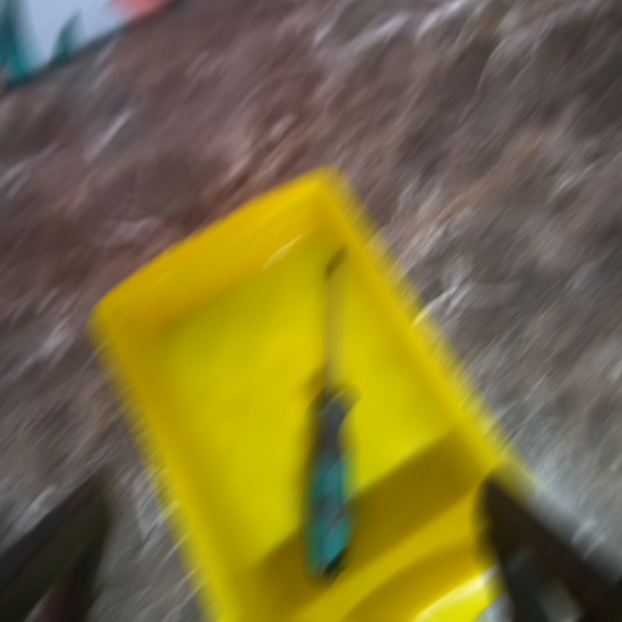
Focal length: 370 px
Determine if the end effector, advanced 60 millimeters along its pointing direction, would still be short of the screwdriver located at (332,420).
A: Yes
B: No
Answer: A
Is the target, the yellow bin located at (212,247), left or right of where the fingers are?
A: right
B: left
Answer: B
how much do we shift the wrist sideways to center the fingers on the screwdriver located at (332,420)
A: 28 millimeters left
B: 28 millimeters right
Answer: B
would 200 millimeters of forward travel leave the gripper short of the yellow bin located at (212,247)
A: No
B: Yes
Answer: A
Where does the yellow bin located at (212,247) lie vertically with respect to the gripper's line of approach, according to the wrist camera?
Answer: 1 millimeter up
